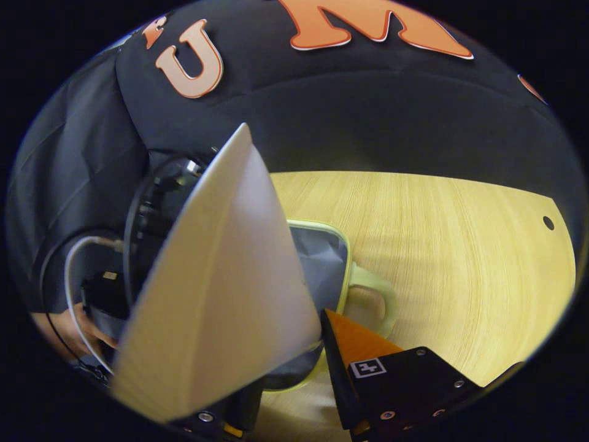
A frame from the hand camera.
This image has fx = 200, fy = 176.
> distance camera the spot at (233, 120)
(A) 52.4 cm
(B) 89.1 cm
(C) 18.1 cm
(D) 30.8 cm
A
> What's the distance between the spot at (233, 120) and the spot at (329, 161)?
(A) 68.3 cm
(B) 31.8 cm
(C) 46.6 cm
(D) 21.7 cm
B
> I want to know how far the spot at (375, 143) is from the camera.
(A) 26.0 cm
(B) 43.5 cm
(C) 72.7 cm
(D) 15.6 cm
B
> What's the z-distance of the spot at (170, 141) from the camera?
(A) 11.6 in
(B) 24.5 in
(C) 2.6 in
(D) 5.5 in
B
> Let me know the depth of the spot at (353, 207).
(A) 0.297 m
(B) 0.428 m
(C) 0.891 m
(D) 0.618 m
B
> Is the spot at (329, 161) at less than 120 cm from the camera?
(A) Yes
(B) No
A
